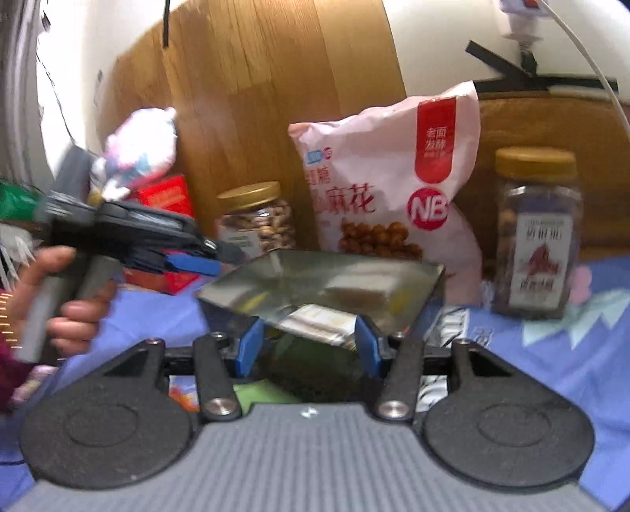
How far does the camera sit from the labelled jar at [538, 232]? 8.2 inches
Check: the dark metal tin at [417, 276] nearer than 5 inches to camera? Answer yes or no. No
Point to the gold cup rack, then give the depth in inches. I can't see the gold cup rack here.
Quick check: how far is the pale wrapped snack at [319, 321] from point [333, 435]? 5.8 inches
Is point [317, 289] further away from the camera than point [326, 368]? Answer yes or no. Yes
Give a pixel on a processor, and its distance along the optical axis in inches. I can't spot any processor.
